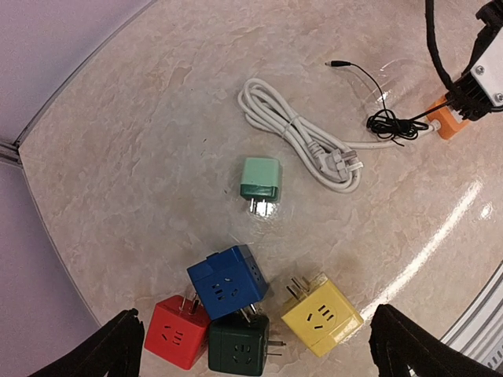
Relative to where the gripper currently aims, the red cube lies 0.079 m to the left and 0.159 m down.
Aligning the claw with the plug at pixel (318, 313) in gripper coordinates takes 0.061 m to the right and 0.122 m down.
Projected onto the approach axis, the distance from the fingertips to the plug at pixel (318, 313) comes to 0.099 m.
